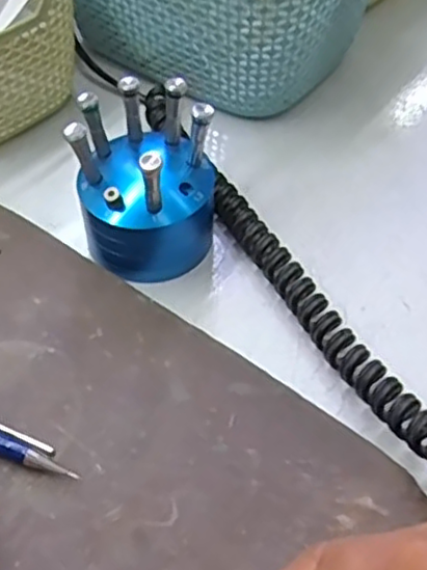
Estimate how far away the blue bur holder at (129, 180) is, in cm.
29.6
